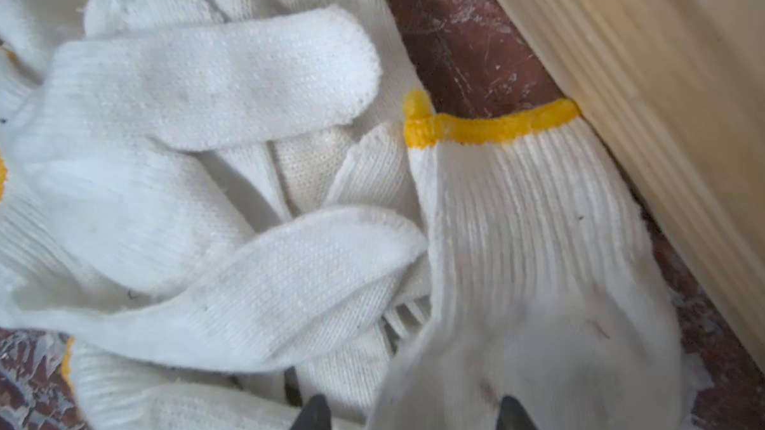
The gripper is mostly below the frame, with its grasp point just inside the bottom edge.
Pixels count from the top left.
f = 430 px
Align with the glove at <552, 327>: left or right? right
